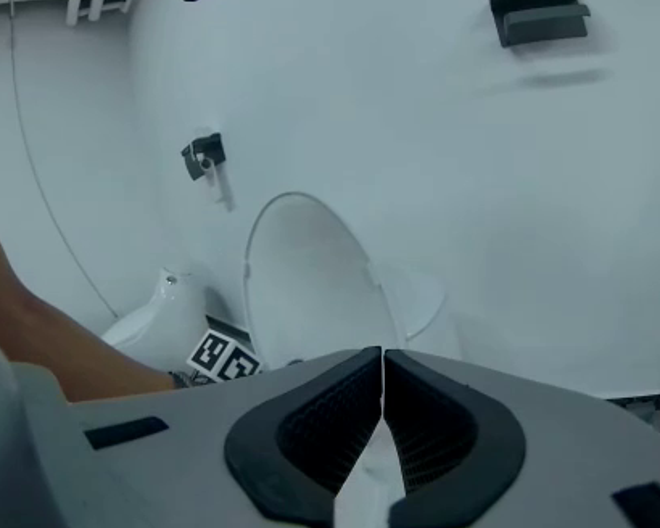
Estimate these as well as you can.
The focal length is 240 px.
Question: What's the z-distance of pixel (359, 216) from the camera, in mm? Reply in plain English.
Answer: As far as I can tell, pixel (359, 216) is 625 millimetres from the camera.

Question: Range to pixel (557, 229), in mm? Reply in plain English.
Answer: From where the picture was taken, pixel (557, 229) is about 344 millimetres away.

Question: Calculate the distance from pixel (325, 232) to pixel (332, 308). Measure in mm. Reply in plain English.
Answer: Taking depth into account, pixel (325, 232) and pixel (332, 308) are 129 millimetres apart.

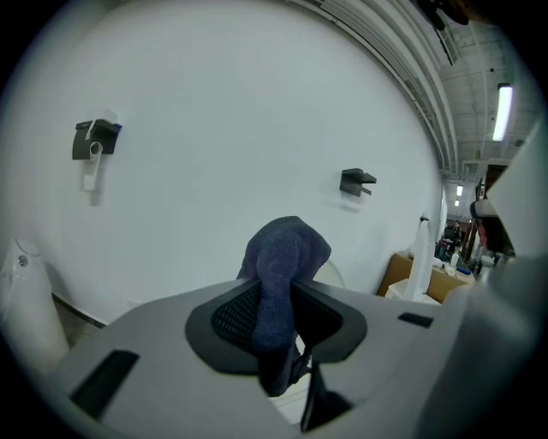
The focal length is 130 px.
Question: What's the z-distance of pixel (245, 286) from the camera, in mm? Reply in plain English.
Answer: As far as I can tell, pixel (245, 286) is 87 millimetres from the camera.

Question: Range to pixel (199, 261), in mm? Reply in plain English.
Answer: From where the picture was taken, pixel (199, 261) is about 416 millimetres away.

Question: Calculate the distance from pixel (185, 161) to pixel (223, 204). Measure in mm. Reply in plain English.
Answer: Taking depth into account, pixel (185, 161) and pixel (223, 204) are 190 millimetres apart.

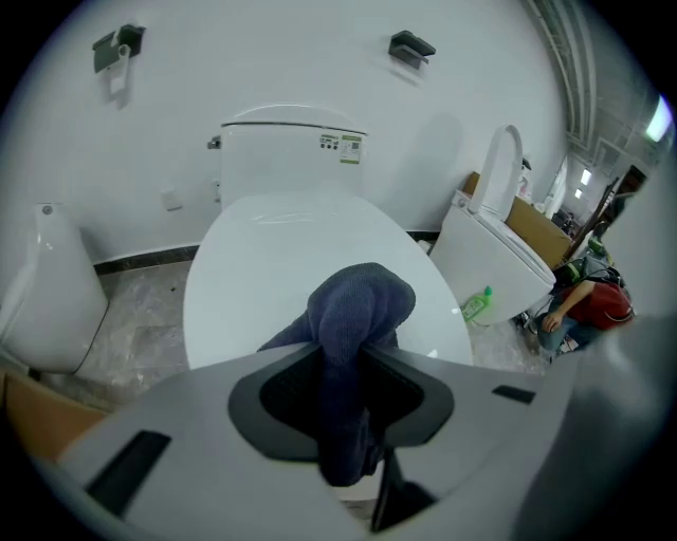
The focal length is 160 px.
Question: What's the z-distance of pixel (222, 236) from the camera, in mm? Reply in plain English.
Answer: As far as I can tell, pixel (222, 236) is 200 millimetres from the camera.

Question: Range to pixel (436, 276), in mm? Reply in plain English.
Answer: From where the picture was taken, pixel (436, 276) is about 229 millimetres away.

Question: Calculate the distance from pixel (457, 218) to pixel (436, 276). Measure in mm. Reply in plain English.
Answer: Taking depth into account, pixel (457, 218) and pixel (436, 276) are 749 millimetres apart.

